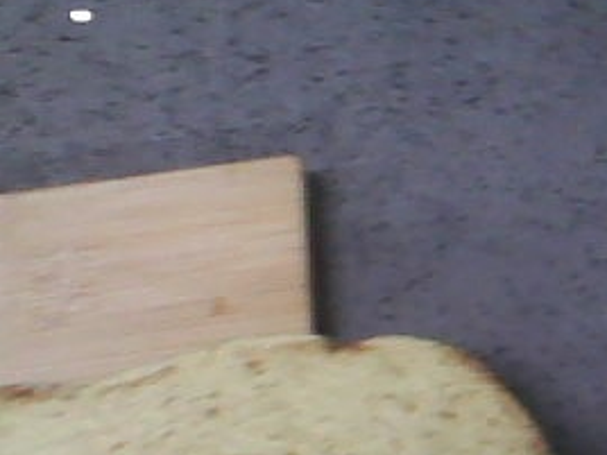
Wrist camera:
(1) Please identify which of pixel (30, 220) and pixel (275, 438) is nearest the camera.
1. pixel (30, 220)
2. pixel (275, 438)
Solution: 2. pixel (275, 438)
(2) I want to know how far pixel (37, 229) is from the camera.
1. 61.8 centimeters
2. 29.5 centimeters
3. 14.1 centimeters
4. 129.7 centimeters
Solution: 2. 29.5 centimeters
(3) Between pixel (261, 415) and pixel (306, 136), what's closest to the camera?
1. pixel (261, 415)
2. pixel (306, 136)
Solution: 1. pixel (261, 415)
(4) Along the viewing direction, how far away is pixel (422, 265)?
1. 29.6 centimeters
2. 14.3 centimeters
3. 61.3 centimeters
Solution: 1. 29.6 centimeters
